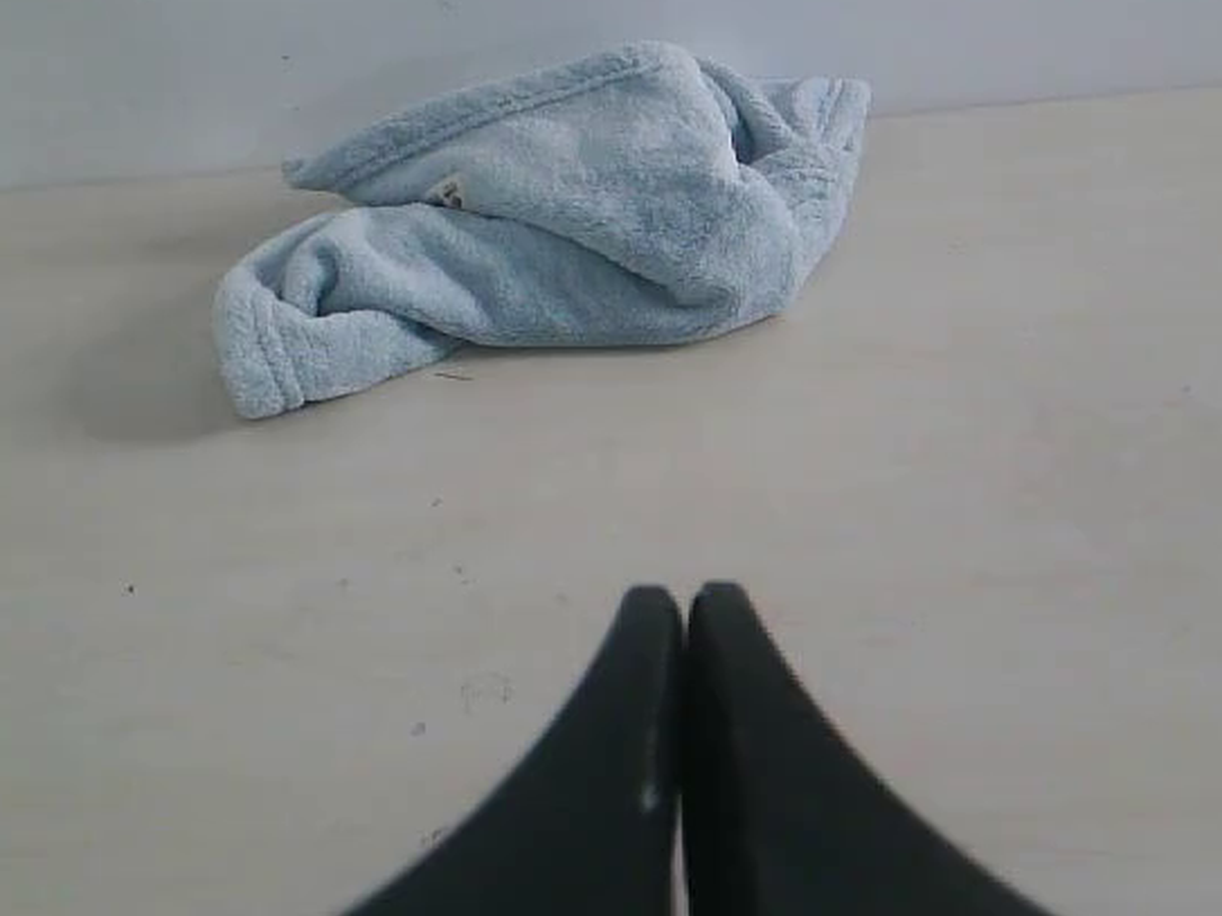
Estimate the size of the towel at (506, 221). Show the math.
Real size ≈ 29.4 cm
Edge pixels: (233, 269), (860, 159)
Size in pixels = √((860 - 233)² + (269 - 159)²) = 637 px
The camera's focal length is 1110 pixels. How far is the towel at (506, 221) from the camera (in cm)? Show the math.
Distance from the camera = focal length · real size / size in pixels = 1110 · 29.4 / 637 = 51.2 cm
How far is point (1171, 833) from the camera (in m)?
0.281
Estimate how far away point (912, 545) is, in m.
0.370
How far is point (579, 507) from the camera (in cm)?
40.0
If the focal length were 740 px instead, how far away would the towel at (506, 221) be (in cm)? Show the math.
Distance from the camera = focal length · real size / size in pixels = 740 · 29.4 / 637 = 34.2 cm
